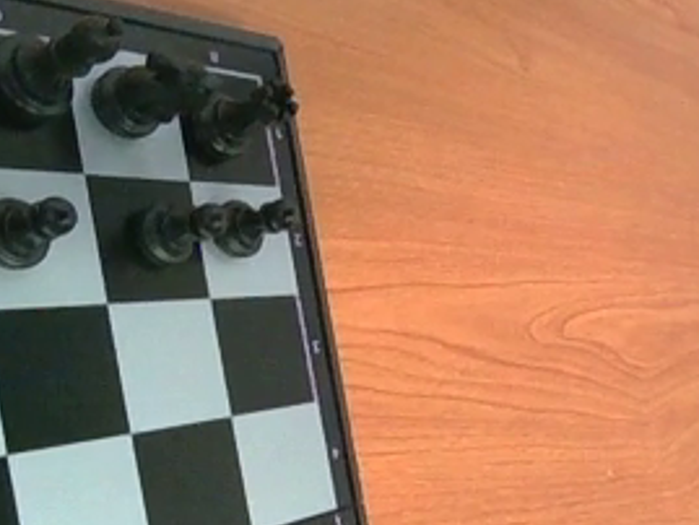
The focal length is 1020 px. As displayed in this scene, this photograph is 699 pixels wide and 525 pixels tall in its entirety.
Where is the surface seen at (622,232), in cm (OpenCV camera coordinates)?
(13.4, -1.5, 49.4)

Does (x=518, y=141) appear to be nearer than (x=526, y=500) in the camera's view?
No

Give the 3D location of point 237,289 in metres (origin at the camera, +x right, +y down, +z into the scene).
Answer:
(-0.030, 0.008, 0.284)

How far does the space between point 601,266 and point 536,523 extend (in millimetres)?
137

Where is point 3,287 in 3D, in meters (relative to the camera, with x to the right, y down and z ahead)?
(-0.075, 0.006, 0.235)

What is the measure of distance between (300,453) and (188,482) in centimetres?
4.0

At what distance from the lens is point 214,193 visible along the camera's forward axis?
28.7cm

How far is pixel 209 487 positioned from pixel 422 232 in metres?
0.147

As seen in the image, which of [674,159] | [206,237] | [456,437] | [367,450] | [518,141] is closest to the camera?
[206,237]

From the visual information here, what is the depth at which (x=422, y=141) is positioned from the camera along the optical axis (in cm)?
38.7

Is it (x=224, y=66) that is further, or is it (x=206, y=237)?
(x=224, y=66)

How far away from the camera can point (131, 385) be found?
252 mm

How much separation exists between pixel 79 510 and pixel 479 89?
25.5 cm

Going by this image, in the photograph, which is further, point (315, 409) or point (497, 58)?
point (497, 58)

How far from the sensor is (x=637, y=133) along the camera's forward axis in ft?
1.733

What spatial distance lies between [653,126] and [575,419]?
0.194 meters

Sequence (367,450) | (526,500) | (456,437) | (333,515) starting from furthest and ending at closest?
(526,500)
(456,437)
(367,450)
(333,515)

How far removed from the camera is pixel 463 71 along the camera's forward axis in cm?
41.8

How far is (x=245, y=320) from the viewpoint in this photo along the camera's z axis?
0.284 m

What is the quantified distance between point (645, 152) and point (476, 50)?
149 mm

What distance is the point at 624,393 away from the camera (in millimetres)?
466

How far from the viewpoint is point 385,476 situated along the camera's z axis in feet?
1.094

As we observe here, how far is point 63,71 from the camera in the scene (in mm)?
239
